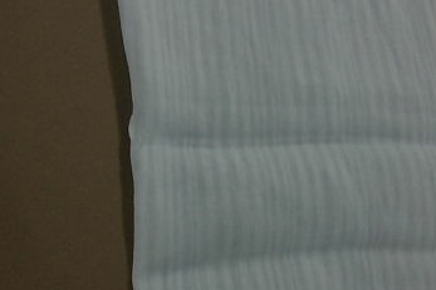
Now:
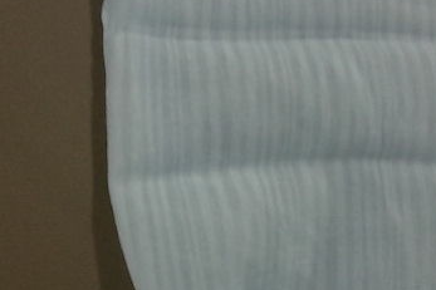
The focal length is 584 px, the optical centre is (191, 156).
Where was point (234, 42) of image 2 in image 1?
[241, 148]
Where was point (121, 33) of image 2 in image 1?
[146, 145]
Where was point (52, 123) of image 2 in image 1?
[88, 227]
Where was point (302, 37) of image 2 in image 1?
[298, 142]
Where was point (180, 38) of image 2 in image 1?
[195, 147]
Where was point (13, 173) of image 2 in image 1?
[56, 272]
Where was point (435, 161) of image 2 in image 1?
[414, 249]
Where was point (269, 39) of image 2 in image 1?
[271, 146]
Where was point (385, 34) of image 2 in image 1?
[369, 139]
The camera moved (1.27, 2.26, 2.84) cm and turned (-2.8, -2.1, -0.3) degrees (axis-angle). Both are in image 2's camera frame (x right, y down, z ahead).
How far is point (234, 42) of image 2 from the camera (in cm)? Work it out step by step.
Same point in image 1: (241, 148)
Lens distortion: small
With the camera's turn undone = (241, 148) rotated by (2.8, 2.1, 0.3) degrees = (263, 120)
Disparity in y = 120 − 42 = 78 px
Pixels from centre = 120 − 156 = -36 px
Depth = (focal length × move down − pixels from centre × move ahead) ÷ disparity = (584 × 2.26 − (-36) × 2.84) ÷ 78 = (1319.84 − (-102.24)) ÷ 78 = 1422.08 ÷ 78 = 18.2 cm
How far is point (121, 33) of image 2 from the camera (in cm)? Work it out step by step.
Same point in image 1: (146, 145)
Lens distortion: small
With the camera's turn undone = (146, 145) rotated by (2.8, 2.1, 0.3) degrees = (168, 116)
Disparity in y = 116 − 33 = 83 px
Pixels from centre = 116 − 156 = -40 px
Depth = (focal length × move down − pixels from centre × move ahead) ÷ disparity = (584 × 2.26 − (-40) × 2.84) ÷ 83 = (1319.84 − (-113.6)) ÷ 83 = 1433.44 ÷ 83 = 17.3 cm
